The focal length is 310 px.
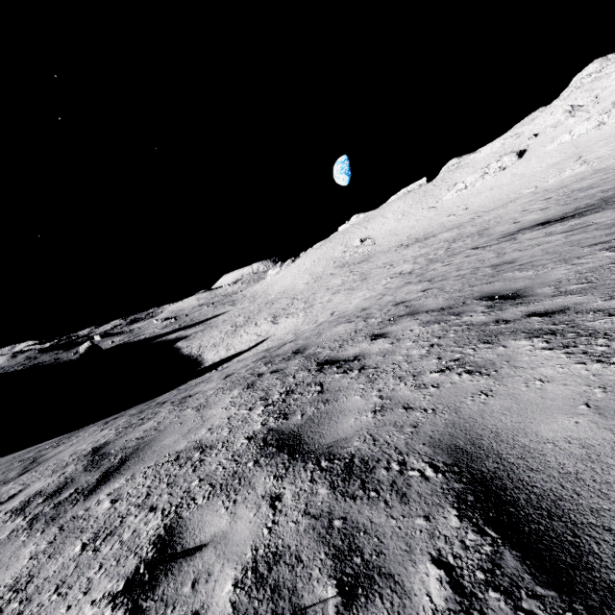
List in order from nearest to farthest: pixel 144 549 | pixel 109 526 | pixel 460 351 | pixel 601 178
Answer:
pixel 144 549 → pixel 109 526 → pixel 460 351 → pixel 601 178

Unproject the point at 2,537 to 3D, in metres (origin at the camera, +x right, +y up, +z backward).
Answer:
(-2.99, -2.26, -3.02)

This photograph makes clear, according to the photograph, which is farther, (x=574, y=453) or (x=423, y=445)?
(x=423, y=445)

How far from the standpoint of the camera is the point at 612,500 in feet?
4.09

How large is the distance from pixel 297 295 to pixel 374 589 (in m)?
49.4

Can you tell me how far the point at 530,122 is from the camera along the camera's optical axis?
5897 centimetres

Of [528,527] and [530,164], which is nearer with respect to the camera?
[528,527]

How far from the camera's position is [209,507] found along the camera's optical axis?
216 cm

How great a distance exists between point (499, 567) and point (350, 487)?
841mm

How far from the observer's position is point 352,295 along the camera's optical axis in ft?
93.8

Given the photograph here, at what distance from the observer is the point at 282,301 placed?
52.0 metres

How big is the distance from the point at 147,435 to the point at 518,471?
4833 millimetres

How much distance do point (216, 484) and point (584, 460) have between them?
92.7 inches

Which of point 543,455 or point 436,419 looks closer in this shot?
point 543,455

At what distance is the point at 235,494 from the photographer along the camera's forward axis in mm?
2195

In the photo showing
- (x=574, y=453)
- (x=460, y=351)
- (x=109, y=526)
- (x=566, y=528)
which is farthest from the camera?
(x=460, y=351)

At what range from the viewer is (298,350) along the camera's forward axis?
728cm

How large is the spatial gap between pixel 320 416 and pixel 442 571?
1759 mm

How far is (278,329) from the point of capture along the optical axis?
35.6 meters

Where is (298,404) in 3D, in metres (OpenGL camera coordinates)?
(-0.10, -1.09, -3.48)

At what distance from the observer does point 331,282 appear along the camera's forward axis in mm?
45875

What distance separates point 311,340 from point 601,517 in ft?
22.4

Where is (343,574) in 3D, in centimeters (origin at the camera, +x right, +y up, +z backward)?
(16, -117, -134)
